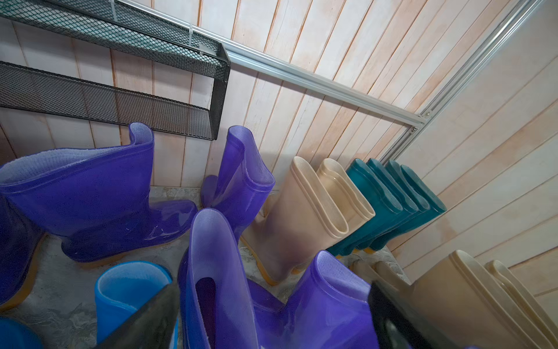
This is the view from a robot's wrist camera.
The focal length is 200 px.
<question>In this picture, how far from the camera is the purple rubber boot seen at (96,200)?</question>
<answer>269 mm.</answer>
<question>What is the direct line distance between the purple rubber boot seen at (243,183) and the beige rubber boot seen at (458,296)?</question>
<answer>451 mm.</answer>
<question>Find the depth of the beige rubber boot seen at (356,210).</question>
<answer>363 mm.</answer>
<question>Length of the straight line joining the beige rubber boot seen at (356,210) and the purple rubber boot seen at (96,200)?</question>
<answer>411 mm.</answer>
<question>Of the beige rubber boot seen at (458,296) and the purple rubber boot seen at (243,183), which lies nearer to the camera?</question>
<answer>The purple rubber boot.</answer>
